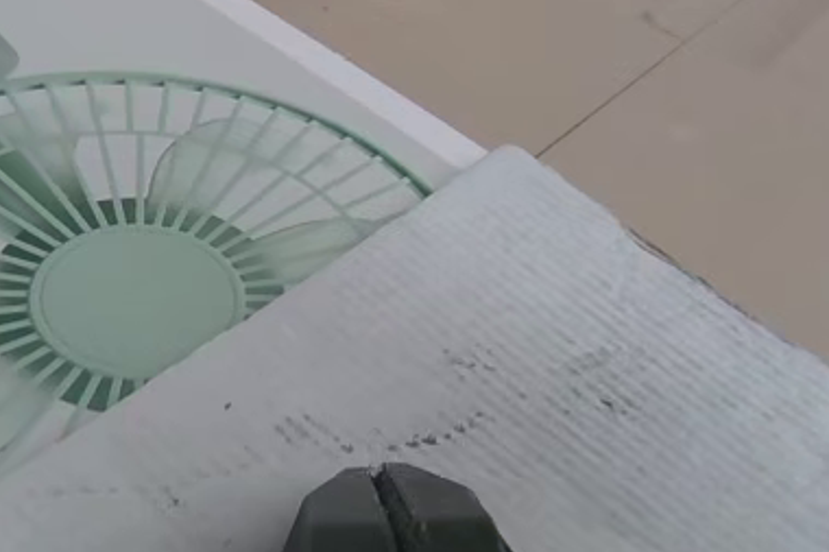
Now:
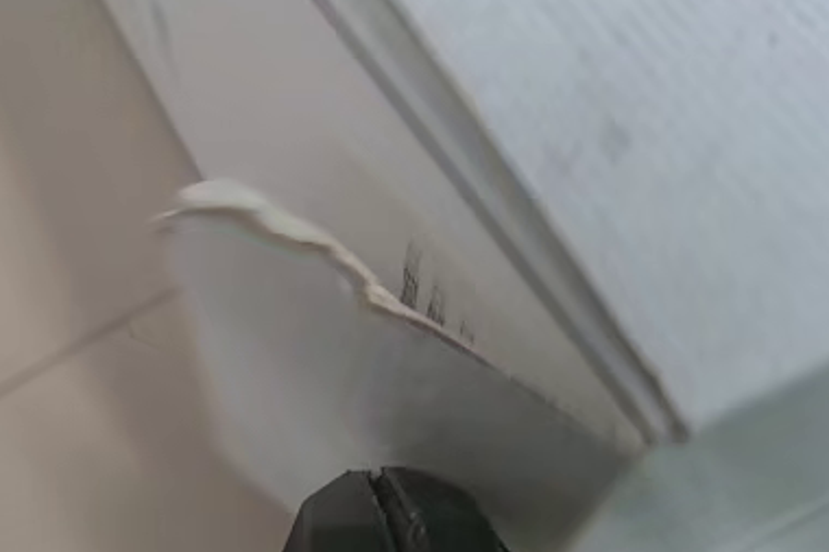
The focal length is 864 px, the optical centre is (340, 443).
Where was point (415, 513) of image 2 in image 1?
on the gripper
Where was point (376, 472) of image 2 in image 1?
moved
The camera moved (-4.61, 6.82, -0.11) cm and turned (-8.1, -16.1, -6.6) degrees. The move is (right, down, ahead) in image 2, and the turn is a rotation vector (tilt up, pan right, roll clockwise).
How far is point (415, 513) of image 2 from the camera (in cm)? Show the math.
In image 1: it moves with the camera, so can't triangulate
Depth ≈ 8.0 cm
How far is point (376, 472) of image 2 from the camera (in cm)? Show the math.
In image 1: it moved, so can't triangulate
Depth ≈ 10.2 cm
